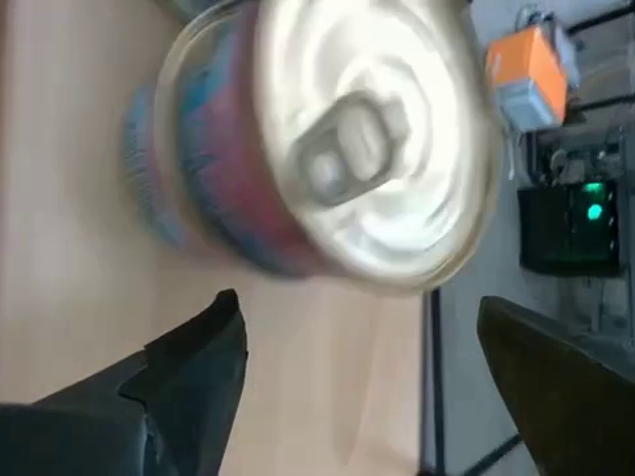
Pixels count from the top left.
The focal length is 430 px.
> The point at [322, 396] is how far from the camera? Say it as you would aloud.
Twenty centimetres.
> How far away from the viewer does the point at [580, 160] sit? Say it as you would aloud.
Two hundred forty-five centimetres.
> Which is closer: the point at [90, 208], the point at [617, 360]?
The point at [617, 360].
> Which is the far one, the point at [229, 124] or the point at [553, 73]?
The point at [553, 73].
> Need depth of the point at [303, 161] from the camera. Say it as you would aloud.
Nine centimetres.
